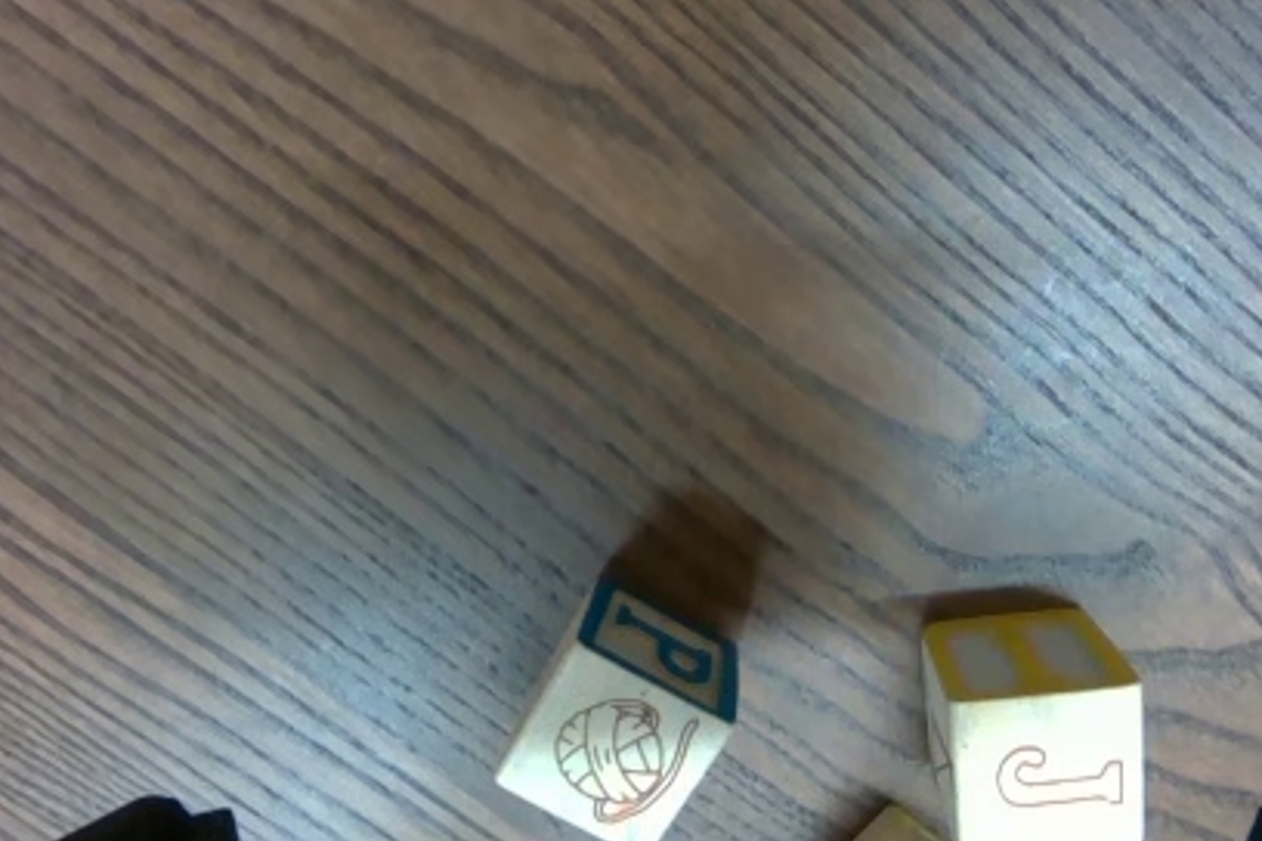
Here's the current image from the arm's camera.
If the small wooden cube at pixel (632,715) is nudged a bit to the left in the camera view, does the horizontal gap between it and the small picture cube at pixel (1031,678) shrink?
=> No.
If the small wooden cube at pixel (632,715) and the small picture cube at pixel (1031,678) traded places in a tray, with the small wooden cube at pixel (632,715) moving to where the small picture cube at pixel (1031,678) is, which way in the image would the small wooden cube at pixel (632,715) move, left or right?
=> Right.
